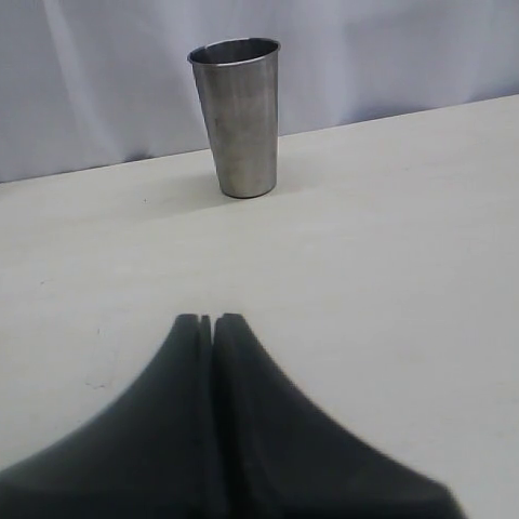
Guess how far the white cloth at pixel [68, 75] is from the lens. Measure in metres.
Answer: The depth is 0.618 m.
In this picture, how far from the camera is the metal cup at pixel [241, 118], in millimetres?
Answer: 506 mm from the camera.
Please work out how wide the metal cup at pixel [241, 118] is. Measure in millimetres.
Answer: About 73 mm, judging by the image.
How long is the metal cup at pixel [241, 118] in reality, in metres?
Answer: around 0.163 m
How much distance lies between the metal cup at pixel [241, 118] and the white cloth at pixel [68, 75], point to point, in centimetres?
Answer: Straight line: 23.7 cm.
